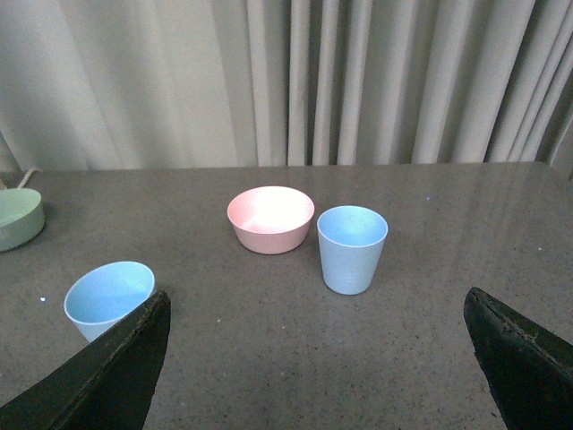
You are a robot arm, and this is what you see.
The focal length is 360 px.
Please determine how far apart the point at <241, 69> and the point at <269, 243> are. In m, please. The 3D distance between the point at <241, 69> and the point at <269, 243> comes to 0.340 m.
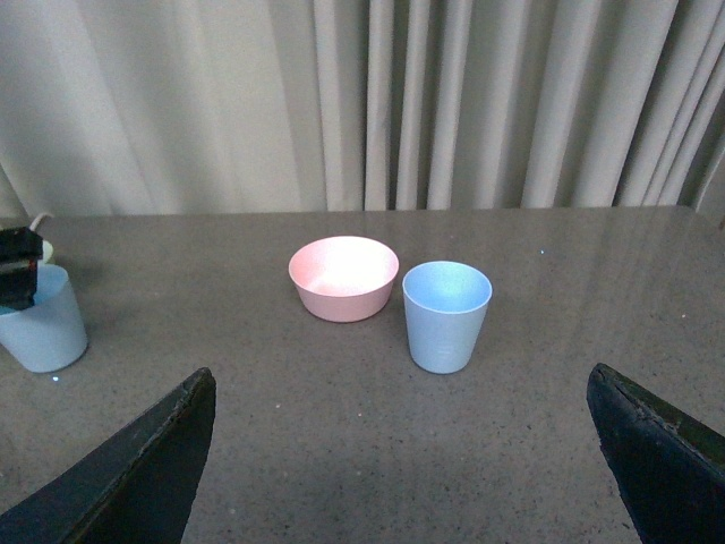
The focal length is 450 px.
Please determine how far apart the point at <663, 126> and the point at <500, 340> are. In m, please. The 3D distance between the point at <663, 126> and the point at <500, 340> comes to 0.428 m.
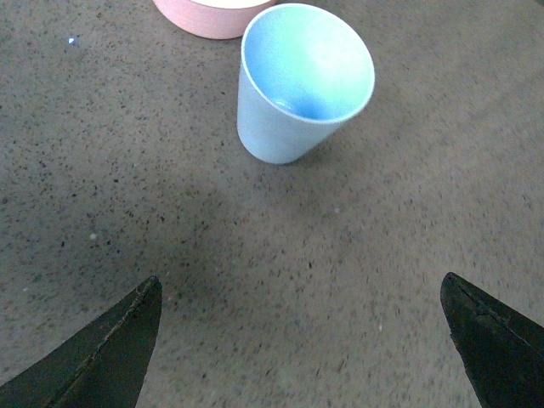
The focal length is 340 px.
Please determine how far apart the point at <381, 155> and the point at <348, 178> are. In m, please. The 3D distance between the point at <381, 155> and the point at <348, 178> comes to 0.042 m.
